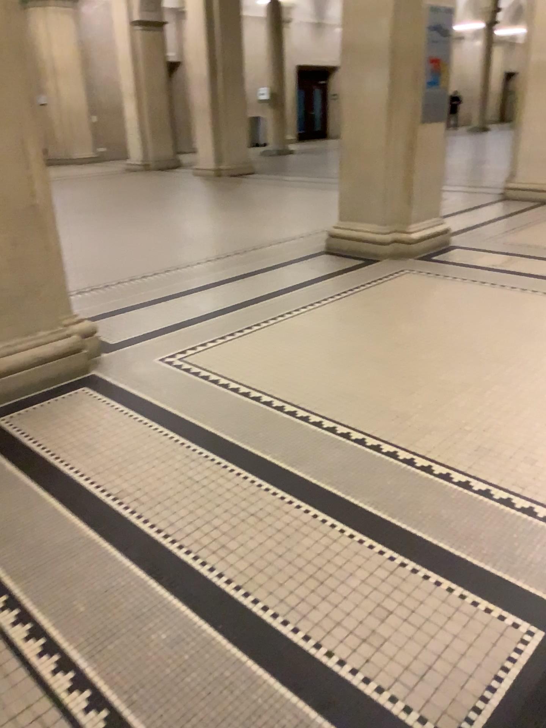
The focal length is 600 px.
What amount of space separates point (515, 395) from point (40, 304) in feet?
8.18

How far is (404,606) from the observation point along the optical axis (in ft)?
5.67

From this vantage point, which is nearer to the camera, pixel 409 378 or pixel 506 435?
pixel 506 435

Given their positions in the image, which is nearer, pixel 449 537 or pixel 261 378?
pixel 449 537

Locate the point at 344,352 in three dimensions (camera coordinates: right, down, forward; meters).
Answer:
(0.42, -0.02, 3.51)

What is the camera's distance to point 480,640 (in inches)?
63.3

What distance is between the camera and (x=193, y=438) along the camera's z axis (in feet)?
8.74

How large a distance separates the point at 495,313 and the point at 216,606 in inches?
119

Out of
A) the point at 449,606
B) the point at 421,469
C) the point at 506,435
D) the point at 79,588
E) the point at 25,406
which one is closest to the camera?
the point at 449,606

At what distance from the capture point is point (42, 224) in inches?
124

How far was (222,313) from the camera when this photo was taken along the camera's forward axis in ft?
13.9

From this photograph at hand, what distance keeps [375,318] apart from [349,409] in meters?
1.34

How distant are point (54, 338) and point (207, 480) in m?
1.44

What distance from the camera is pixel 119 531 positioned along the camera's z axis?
208 centimetres

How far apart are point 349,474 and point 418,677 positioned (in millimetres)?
920

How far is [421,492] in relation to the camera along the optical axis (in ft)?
7.33

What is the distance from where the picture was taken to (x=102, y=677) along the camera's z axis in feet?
5.05

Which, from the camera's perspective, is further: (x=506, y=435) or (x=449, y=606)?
(x=506, y=435)

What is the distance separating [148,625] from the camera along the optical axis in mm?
1691

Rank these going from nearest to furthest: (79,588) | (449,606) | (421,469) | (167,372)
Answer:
(449,606) < (79,588) < (421,469) < (167,372)

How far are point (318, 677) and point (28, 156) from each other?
105 inches

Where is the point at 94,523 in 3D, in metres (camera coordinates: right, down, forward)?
(-0.63, 0.59, 2.12)

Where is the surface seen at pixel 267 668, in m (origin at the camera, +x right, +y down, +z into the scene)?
(-0.01, 0.80, 1.54)
